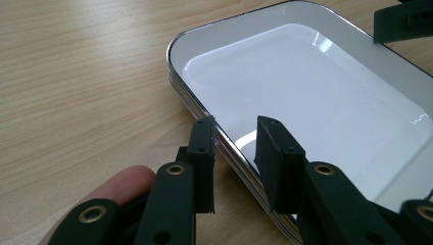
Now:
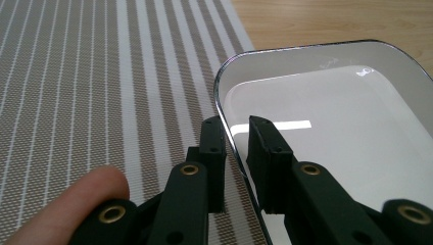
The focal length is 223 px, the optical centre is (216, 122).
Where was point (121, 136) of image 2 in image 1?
out of view
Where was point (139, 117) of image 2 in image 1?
out of view
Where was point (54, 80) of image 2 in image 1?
out of view
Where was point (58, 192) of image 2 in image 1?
out of view
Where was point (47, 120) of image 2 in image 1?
out of view
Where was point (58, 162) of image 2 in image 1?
out of view
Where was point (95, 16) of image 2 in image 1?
out of view
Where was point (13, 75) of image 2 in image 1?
out of view
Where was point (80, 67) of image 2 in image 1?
out of view
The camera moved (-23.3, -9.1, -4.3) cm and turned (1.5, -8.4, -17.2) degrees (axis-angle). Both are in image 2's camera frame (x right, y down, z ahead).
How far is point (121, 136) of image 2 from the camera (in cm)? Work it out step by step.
Same point in image 1: out of view, so can't triangulate
Depth by eye ≈ 17.8 cm
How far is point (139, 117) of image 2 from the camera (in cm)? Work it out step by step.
Same point in image 1: out of view, so can't triangulate
Depth by eye ≈ 19.0 cm
